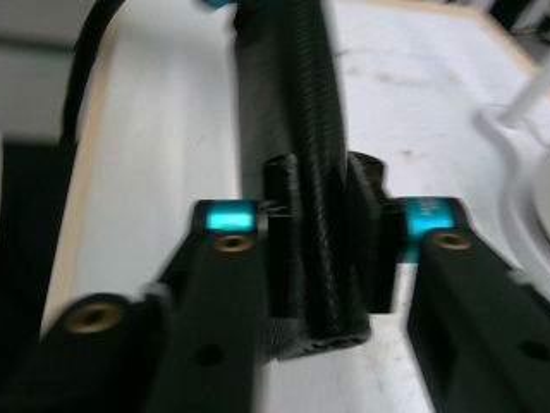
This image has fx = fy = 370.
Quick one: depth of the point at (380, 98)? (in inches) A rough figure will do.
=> 15 inches or so.
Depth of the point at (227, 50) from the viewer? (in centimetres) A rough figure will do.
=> Depth: 40 centimetres.
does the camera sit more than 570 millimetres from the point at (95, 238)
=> no
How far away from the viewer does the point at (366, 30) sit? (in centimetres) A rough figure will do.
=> It's 48 centimetres away.
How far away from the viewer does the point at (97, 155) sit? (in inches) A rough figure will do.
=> About 11 inches.
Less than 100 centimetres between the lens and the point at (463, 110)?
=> yes
